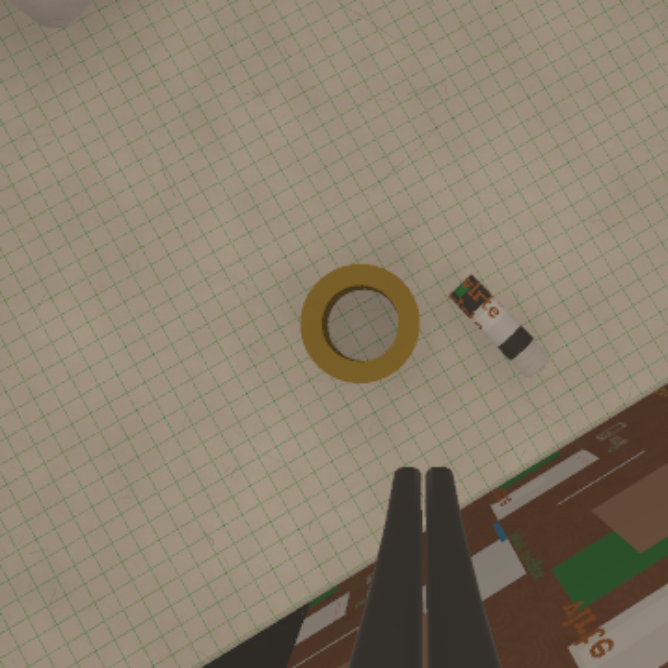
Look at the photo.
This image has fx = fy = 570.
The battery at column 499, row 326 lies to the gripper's right.
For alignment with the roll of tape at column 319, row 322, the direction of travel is left.
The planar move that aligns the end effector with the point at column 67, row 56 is 6.4 in to the left and 4.5 in up.
